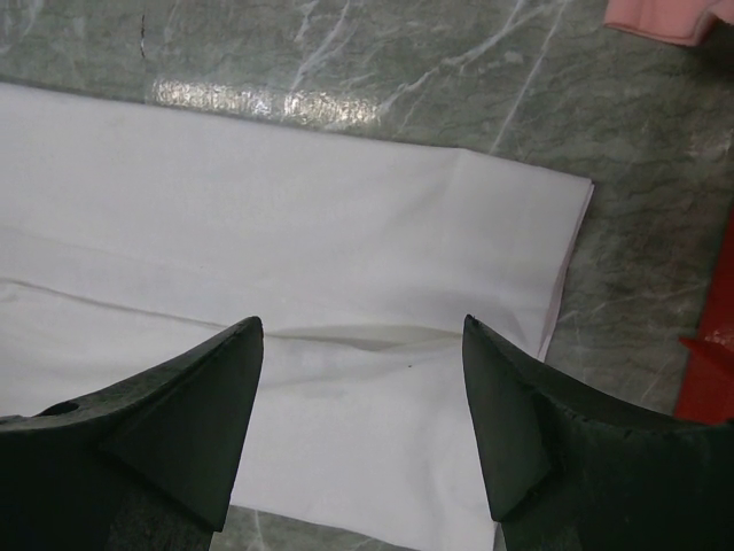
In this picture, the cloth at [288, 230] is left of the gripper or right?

Left

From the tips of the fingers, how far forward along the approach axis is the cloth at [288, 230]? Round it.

10 cm

